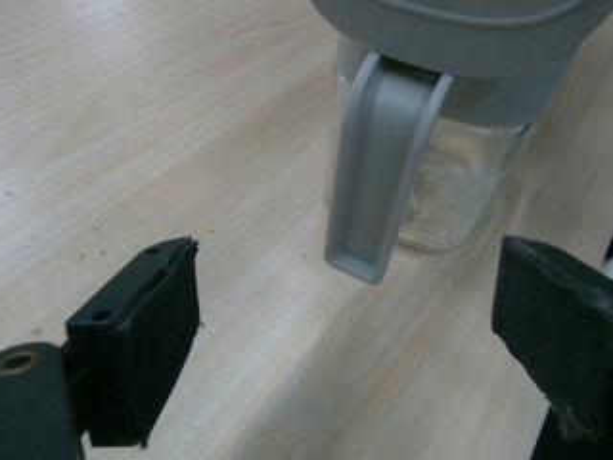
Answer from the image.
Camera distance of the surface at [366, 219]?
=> 5.1 inches
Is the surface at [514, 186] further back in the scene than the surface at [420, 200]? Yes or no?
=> Yes
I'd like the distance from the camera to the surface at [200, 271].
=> 6.9 inches
